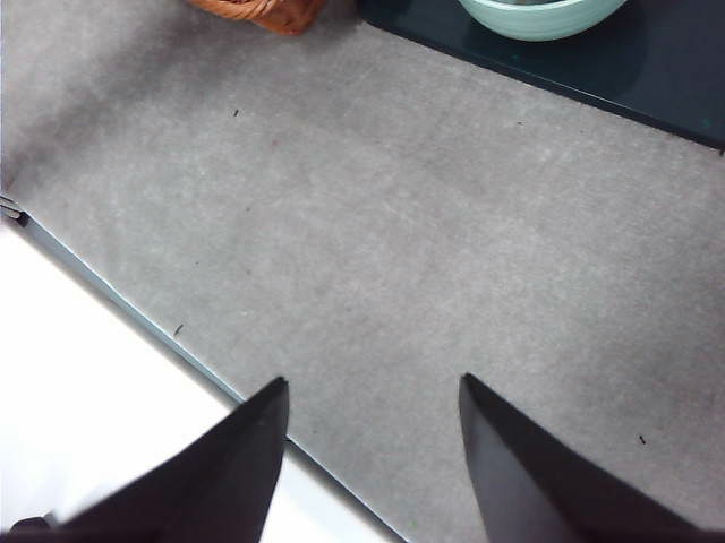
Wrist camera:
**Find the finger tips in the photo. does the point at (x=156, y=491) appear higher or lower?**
Lower

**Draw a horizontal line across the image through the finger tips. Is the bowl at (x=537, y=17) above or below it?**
Above

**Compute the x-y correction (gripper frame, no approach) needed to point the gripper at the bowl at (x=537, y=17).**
Right: 81 millimetres, then up: 97 millimetres

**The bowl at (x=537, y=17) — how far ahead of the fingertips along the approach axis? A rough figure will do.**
About 176 millimetres

